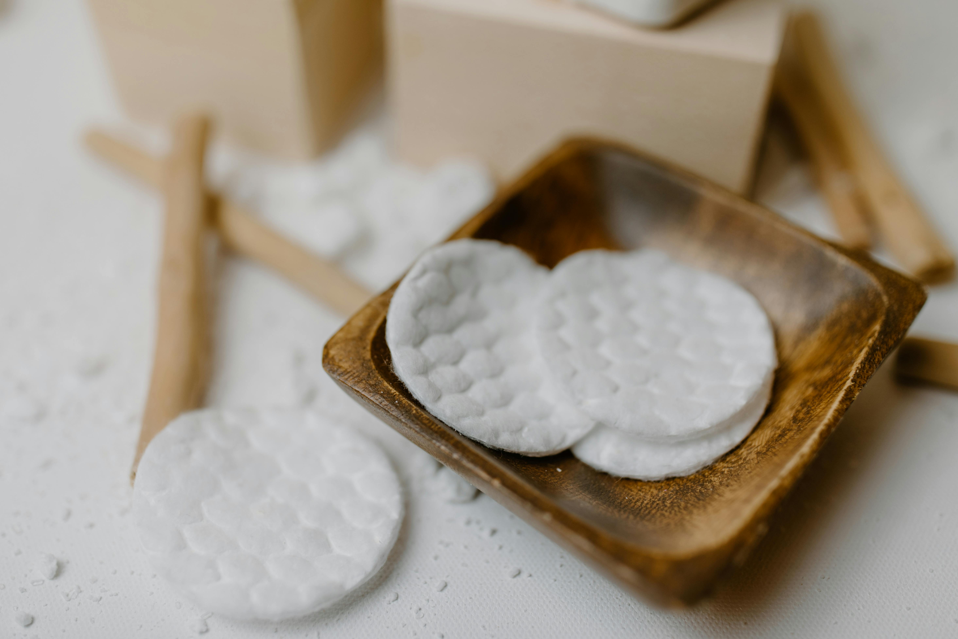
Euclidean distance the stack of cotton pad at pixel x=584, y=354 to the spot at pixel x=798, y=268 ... 2.2 inches
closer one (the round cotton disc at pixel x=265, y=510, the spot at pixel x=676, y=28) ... the round cotton disc at pixel x=265, y=510
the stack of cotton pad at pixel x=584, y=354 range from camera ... 10.1 inches
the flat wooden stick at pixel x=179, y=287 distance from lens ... 11.5 inches
